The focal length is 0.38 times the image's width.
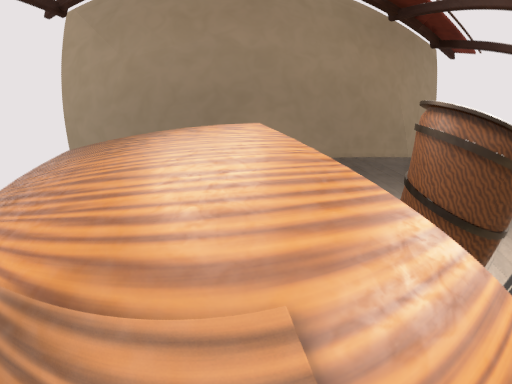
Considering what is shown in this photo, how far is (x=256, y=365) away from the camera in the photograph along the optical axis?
81 mm

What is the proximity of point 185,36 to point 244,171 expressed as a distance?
2.900 meters

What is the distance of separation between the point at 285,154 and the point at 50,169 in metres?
1.062

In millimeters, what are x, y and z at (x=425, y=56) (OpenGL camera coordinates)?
(4267, 3411, -2722)

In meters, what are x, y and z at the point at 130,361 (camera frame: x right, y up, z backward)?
(-0.078, -0.105, -0.070)

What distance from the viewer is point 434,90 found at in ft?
10.435

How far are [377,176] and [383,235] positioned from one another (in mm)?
2918

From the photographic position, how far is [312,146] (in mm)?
3224

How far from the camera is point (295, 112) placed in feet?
9.536

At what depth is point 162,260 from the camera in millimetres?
180

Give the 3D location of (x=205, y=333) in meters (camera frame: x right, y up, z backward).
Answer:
(-0.032, -0.090, -0.099)

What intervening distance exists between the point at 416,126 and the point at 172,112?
9.379 ft

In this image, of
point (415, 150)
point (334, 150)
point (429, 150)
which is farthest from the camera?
point (334, 150)

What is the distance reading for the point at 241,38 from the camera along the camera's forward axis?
7.334ft

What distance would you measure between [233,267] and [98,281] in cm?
14.6

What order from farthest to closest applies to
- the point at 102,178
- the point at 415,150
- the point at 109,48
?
the point at 109,48
the point at 415,150
the point at 102,178

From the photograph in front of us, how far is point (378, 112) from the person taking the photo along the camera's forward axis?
10.431 ft

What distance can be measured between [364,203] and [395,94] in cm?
447.0

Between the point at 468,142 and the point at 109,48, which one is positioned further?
the point at 109,48

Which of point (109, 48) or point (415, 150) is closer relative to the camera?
point (415, 150)

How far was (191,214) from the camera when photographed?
261 millimetres

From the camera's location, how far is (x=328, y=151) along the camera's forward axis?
131.07 inches

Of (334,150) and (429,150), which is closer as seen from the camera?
(429,150)
